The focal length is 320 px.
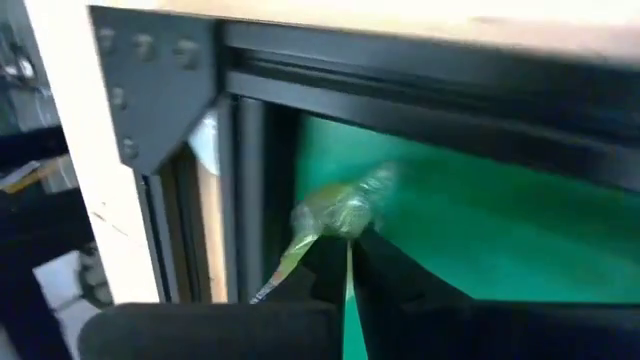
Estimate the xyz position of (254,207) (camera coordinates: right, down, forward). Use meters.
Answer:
(-0.021, 0.007, 0.099)

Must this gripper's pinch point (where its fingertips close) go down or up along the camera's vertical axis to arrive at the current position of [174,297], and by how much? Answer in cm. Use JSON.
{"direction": "down", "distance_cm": 3.5}

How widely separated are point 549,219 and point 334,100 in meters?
0.05

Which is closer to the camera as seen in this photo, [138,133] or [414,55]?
[414,55]

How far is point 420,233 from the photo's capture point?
0.291 ft

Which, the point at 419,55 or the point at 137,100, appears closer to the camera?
the point at 419,55

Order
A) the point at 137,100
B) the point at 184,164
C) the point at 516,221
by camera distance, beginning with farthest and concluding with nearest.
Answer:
the point at 184,164
the point at 137,100
the point at 516,221

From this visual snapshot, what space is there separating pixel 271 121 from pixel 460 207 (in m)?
0.05

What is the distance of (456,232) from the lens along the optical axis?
0.273ft

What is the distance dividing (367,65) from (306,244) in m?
0.06

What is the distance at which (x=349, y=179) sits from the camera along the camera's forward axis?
0.311ft

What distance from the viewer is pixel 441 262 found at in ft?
0.29

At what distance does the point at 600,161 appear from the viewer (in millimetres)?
53

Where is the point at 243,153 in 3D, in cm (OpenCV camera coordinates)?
(-2.3, -0.9, 9.4)

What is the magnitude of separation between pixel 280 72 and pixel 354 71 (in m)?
0.02

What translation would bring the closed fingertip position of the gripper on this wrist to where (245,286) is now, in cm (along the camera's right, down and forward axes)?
(-3.8, 1.8, 0.7)

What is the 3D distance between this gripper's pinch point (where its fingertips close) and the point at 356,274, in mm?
20

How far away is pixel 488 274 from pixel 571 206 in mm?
26

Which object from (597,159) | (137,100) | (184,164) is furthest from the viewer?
(184,164)

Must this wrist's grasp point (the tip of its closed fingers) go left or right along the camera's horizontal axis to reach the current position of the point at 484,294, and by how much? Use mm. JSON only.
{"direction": "right", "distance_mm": 33}

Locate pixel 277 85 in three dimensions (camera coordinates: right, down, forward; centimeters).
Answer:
(-1.1, -2.4, 7.8)

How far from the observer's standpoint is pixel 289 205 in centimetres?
10.8

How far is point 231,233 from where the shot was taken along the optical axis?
108 mm

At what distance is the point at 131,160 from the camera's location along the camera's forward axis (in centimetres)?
12.0

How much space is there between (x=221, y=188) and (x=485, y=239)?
7.7cm

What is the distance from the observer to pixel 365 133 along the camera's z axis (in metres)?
0.09

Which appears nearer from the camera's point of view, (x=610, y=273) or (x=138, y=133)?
(x=610, y=273)
